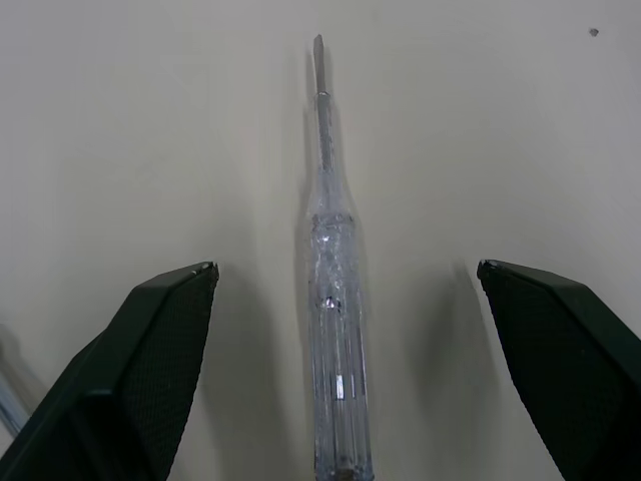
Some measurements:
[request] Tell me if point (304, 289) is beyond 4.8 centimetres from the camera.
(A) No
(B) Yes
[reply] (B) Yes
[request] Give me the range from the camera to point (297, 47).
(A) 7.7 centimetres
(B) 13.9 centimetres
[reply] (B) 13.9 centimetres
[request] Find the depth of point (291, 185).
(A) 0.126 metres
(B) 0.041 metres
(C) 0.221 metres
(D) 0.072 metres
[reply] (A) 0.126 metres
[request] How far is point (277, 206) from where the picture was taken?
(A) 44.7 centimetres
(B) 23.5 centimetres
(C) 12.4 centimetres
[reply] (C) 12.4 centimetres
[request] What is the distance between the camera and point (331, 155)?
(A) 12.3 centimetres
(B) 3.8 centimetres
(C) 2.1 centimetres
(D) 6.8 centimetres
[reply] (A) 12.3 centimetres
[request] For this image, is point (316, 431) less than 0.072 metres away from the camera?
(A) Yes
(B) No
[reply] (B) No
